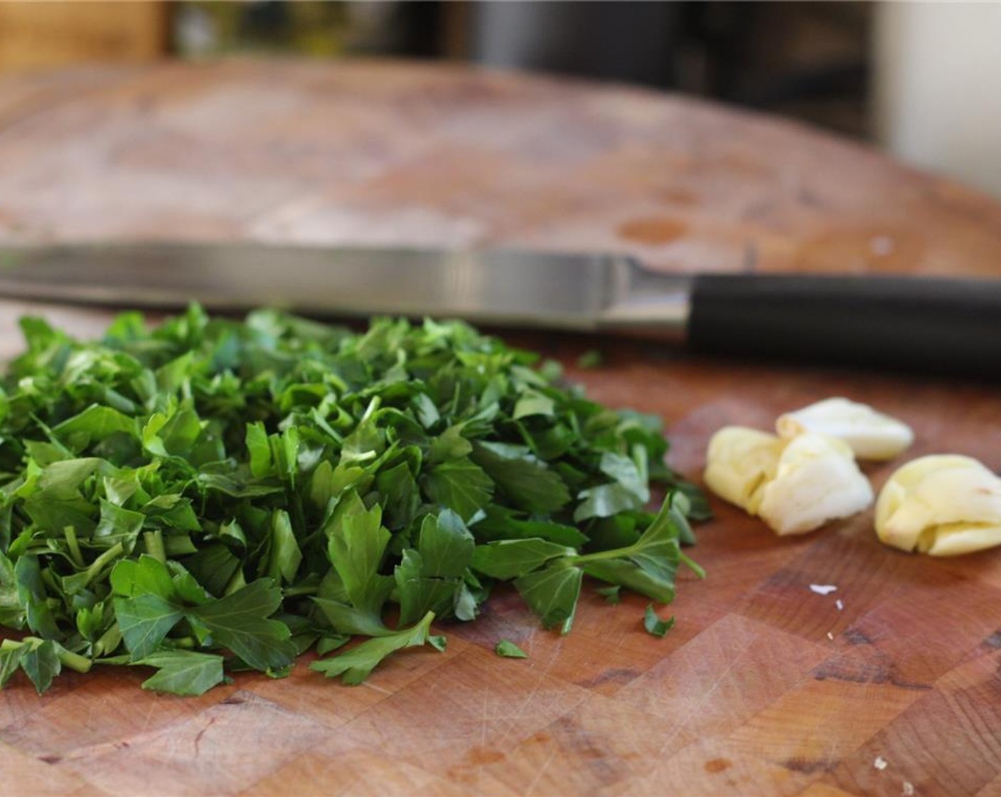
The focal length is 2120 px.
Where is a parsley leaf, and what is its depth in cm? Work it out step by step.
Location: (375, 652)
Endpoints: (323, 674), (434, 618)
Span in the image = √((434 - 323)² + (674 - 618)²) = 124 px
True span ≈ 2.1 cm
Distance = focal length · true span / span in the image = 2120 · 2.1 / 124 = 35.9 cm
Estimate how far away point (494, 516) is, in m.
0.386
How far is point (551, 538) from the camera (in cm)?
38.5
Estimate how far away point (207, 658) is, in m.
0.357
